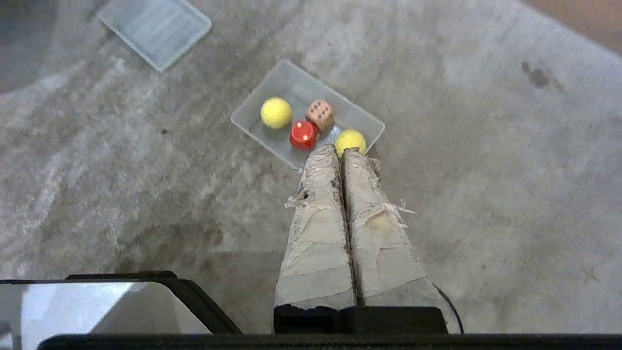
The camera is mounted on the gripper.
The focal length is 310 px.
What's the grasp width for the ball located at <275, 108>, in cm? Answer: 6.6 cm
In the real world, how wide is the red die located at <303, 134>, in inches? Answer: 2.1 in
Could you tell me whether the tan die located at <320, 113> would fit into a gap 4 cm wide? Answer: no
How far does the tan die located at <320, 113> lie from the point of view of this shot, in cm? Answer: 64.6 cm
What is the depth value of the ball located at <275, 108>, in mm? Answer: 650 mm
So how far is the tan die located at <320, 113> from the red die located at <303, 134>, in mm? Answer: 58 mm
